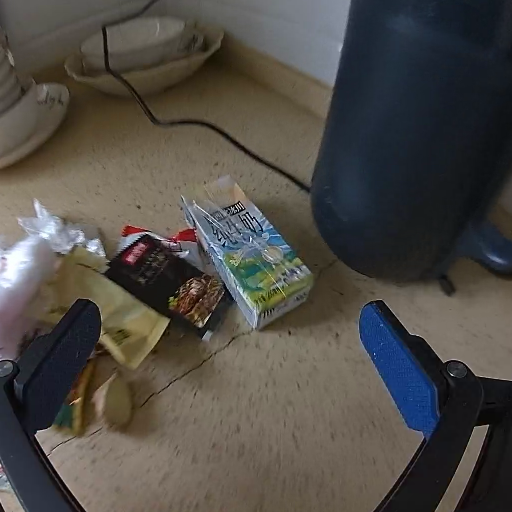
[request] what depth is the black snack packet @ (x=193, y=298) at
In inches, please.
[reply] 8.7
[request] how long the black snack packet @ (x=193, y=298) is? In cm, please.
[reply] 9.5
